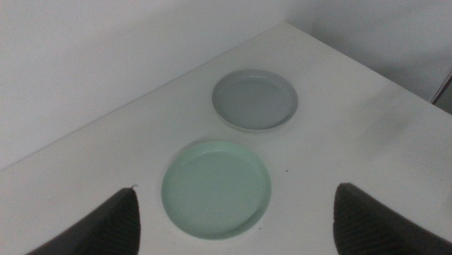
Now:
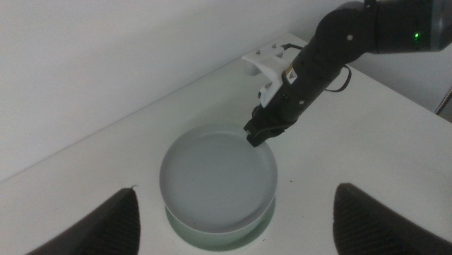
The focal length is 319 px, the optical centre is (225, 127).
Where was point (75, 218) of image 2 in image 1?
[71, 211]
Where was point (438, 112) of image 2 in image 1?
[435, 101]
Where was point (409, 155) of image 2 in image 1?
[406, 143]
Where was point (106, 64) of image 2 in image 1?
[98, 55]
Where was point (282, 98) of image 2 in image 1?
moved
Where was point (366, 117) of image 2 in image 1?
[363, 106]
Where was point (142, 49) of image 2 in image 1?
[135, 40]
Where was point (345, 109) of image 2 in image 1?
[341, 97]
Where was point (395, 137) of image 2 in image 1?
[391, 124]
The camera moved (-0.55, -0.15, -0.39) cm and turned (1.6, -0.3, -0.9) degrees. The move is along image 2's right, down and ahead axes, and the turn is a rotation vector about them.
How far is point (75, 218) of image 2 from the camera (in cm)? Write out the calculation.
In image 1: (71, 211)
Lens distortion: small
Without the rotation = (71, 211) rotated by (-1.6, 0.3, 0.9) degrees = (71, 218)
Parallax in x = 71 - 75 = -4 px, too small to triangulate
Estimated depth: about 55.2 cm
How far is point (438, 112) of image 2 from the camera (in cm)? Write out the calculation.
In image 1: (435, 101)
Lens distortion: small
Without the rotation = (435, 101) rotated by (-1.6, 0.3, 0.9) degrees = (437, 113)
Parallax in x = 437 - 438 = -1 px, too small to triangulate
Estimated depth: about 83.5 cm
